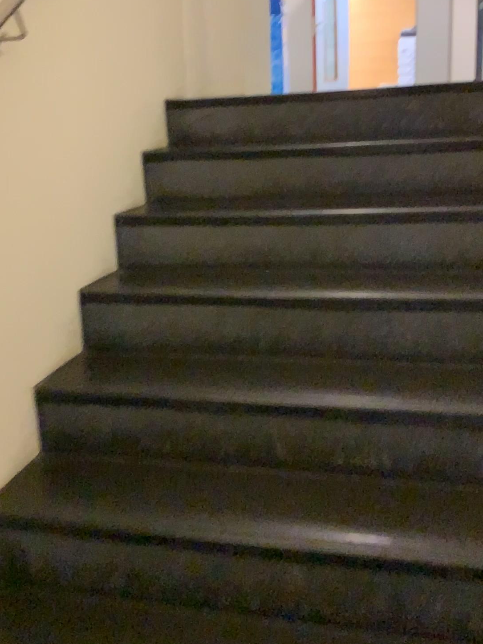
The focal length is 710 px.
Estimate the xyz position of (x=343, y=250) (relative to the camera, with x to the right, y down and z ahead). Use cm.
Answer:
(28, -20, 195)

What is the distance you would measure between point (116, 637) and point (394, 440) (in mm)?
666

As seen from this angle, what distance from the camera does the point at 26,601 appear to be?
1.47 meters

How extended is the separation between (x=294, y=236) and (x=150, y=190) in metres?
0.58

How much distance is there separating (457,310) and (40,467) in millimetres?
1043

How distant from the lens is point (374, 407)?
153cm

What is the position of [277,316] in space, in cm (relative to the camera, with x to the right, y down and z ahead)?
(9, -1, 179)

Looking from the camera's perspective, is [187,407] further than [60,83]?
No

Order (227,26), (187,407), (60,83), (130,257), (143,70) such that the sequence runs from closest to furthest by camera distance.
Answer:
1. (187,407)
2. (60,83)
3. (130,257)
4. (143,70)
5. (227,26)

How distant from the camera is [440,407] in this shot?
4.95 ft

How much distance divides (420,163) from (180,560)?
4.43 feet

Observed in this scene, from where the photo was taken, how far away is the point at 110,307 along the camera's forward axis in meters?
1.88

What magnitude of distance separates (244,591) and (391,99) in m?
1.66

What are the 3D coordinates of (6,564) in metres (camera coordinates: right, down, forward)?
(-0.48, 0.50, 1.48)

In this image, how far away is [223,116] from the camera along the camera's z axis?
2467mm

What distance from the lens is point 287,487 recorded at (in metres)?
1.53

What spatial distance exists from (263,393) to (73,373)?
504 millimetres

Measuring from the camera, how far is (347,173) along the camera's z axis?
7.04 feet

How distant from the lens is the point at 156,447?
1.64 metres

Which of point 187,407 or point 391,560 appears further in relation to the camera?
point 187,407

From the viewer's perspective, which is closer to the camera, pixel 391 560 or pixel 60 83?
pixel 391 560

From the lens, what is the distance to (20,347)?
5.43ft

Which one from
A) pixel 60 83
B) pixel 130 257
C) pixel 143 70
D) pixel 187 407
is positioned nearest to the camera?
pixel 187 407
